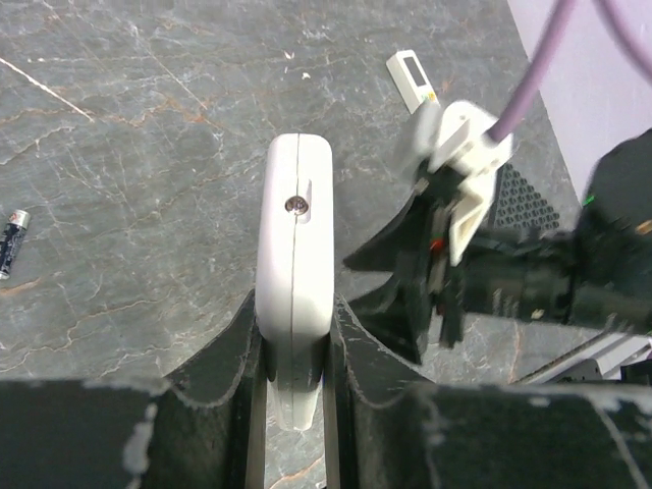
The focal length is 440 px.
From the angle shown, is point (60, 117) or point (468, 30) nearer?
point (60, 117)

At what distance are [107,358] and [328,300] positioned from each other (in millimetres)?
223

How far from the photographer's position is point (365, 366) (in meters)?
0.086

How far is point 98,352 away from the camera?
259 millimetres

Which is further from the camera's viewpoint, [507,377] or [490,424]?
[507,377]

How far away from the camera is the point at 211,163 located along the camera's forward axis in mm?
339

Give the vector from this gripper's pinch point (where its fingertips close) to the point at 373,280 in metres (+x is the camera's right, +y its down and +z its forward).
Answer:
(0.053, 0.014, 0.260)

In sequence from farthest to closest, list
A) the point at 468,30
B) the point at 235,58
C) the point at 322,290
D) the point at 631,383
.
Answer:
1. the point at 468,30
2. the point at 631,383
3. the point at 235,58
4. the point at 322,290

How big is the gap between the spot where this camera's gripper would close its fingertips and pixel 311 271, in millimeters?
59

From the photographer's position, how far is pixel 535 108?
2.355ft

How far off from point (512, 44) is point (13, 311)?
78.7 centimetres

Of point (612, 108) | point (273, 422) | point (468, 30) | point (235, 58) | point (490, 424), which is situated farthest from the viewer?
point (612, 108)

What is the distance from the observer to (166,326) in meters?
0.287

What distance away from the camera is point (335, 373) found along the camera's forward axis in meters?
0.085

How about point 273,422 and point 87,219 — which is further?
point 273,422

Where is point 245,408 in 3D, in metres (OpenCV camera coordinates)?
(-0.013, 0.027, 0.071)

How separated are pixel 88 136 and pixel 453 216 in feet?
0.796

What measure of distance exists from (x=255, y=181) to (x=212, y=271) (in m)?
0.087

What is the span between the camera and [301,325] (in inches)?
3.67

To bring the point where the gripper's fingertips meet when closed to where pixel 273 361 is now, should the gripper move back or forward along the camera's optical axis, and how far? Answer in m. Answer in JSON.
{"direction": "back", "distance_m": 0.043}

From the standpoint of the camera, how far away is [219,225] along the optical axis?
33.0cm

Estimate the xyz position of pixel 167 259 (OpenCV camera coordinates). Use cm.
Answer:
(-11.0, 1.0, 29.9)

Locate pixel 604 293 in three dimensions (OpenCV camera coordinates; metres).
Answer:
(0.144, 0.026, 0.234)

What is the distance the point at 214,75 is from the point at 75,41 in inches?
4.13

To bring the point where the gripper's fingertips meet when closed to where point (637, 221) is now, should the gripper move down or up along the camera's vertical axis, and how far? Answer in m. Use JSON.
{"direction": "up", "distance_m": 0.029}

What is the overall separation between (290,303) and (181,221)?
24.4 cm

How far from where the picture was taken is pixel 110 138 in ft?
0.975
